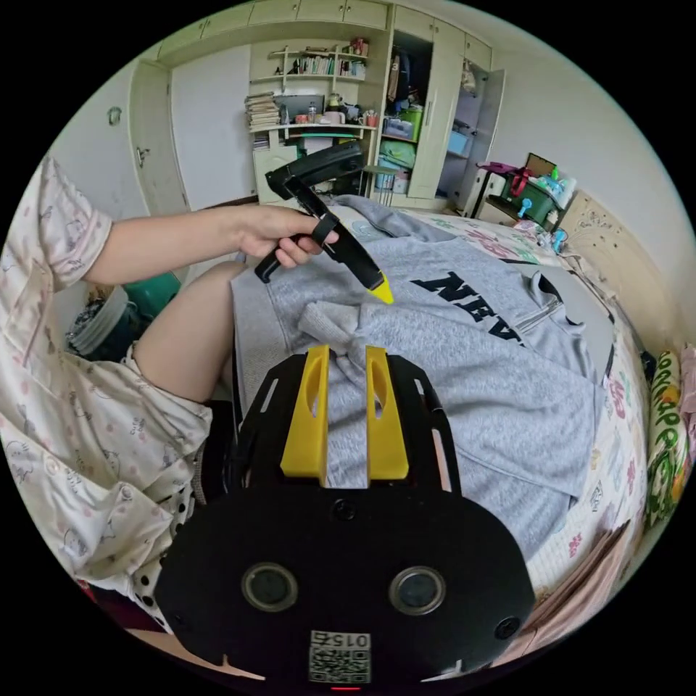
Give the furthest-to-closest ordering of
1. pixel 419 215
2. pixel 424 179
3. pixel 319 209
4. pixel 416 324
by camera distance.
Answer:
pixel 424 179
pixel 419 215
pixel 416 324
pixel 319 209

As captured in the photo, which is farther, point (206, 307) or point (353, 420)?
point (206, 307)

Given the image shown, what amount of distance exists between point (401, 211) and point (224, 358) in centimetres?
78.9

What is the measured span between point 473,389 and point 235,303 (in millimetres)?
371

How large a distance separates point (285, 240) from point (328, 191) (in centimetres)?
277.4

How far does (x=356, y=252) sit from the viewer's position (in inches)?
8.66

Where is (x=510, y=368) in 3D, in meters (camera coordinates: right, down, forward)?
(0.248, 0.020, 0.253)

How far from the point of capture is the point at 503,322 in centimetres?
31.6

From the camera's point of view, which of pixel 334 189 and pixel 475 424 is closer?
pixel 475 424

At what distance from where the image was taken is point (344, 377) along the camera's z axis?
0.235 metres

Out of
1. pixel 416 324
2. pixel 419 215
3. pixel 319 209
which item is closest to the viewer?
pixel 319 209

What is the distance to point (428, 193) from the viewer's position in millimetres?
1988

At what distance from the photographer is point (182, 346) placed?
0.925 ft

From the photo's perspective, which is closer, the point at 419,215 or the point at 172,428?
the point at 172,428

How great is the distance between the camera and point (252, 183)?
1.870m

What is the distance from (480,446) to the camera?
19.6 centimetres

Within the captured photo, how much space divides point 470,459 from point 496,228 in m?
1.193

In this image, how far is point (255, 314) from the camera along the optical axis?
27.9 centimetres

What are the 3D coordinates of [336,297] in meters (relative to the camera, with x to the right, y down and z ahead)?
(-0.018, -0.090, 0.311)

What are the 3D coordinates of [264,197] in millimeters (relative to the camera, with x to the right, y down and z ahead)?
(-868, -1623, 1629)

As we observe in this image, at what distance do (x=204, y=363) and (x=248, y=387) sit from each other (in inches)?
6.70

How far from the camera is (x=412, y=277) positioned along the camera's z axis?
1.200 ft

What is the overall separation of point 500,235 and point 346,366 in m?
1.094
